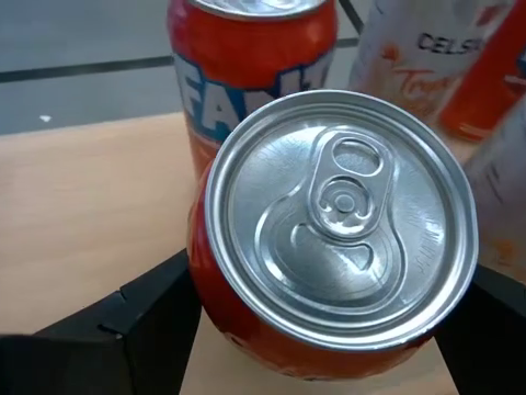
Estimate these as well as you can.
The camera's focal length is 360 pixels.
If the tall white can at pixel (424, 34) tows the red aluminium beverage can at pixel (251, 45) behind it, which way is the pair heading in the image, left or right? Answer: right
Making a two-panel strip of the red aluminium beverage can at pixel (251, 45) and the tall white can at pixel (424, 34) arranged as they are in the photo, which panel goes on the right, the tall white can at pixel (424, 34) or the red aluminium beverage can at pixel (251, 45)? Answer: the tall white can
